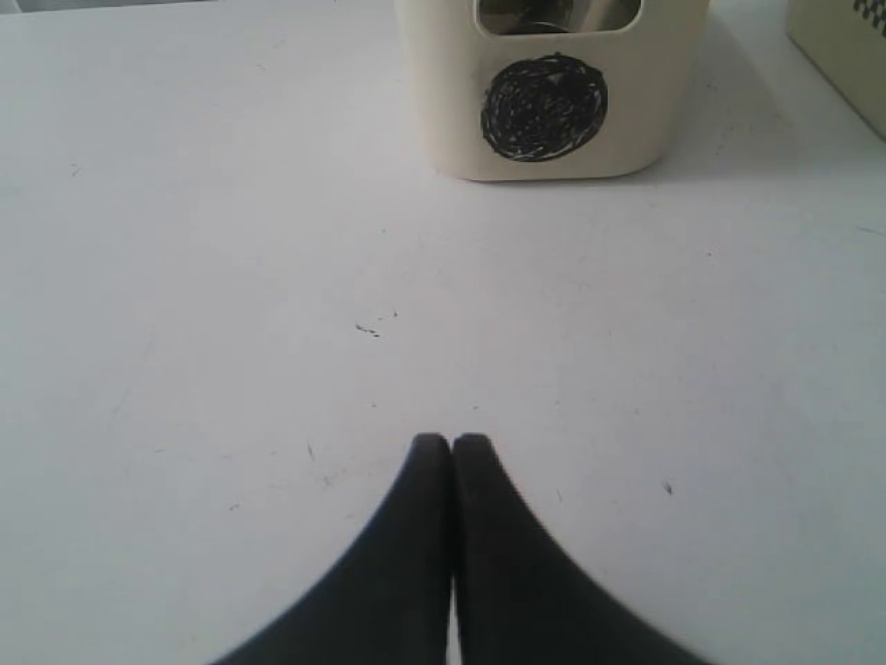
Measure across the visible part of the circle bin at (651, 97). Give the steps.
Real span ≈ 14.4 cm
Opposite edges: (411, 91), (683, 91)
Apparent span = 683 - 411 = 272 px
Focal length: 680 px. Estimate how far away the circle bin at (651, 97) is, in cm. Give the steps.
Depth = focal length × real span / apparent span = 680 × 14.4 / 272 = 36.0 cm
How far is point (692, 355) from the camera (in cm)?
30.0
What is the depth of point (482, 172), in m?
0.393
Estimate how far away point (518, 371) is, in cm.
29.6
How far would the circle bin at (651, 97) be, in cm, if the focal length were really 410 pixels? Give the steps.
Depth = focal length × real span / apparent span = 410 × 14.4 / 272 = 21.7 cm
